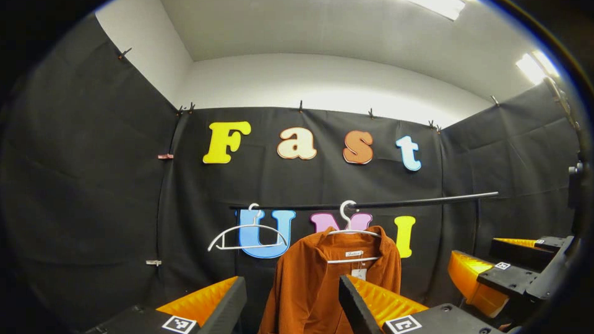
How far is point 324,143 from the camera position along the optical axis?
3.942ft

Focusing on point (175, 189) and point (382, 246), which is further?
point (175, 189)

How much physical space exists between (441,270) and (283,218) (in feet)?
3.883

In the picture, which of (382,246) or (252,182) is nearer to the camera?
(382,246)

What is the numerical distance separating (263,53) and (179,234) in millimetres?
2378

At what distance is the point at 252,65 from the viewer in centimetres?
194.8

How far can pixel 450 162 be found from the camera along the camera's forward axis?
3.766 feet

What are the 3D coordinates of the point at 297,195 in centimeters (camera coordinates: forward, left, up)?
(109.3, -0.2, -18.2)

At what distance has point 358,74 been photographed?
1896 mm

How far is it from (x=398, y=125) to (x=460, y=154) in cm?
54.3

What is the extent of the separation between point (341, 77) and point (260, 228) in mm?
1855

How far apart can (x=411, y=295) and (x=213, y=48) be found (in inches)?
133.99

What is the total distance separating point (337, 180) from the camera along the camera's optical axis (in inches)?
44.61

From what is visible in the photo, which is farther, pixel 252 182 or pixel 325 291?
pixel 252 182

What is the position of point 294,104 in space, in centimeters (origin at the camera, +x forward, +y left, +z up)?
(133.8, 1.8, 50.2)

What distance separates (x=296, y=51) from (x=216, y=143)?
5.874 feet

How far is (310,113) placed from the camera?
125.8 centimetres

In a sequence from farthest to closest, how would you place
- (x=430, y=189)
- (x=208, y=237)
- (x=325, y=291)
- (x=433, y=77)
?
(x=433, y=77), (x=430, y=189), (x=208, y=237), (x=325, y=291)

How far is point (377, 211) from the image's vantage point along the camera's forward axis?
1065mm

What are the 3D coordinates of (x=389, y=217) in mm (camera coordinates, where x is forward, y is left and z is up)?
(1058, -559, -329)

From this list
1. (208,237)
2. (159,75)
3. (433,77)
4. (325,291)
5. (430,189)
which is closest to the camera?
(325,291)

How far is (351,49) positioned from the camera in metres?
1.932

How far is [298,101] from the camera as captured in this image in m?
1.354
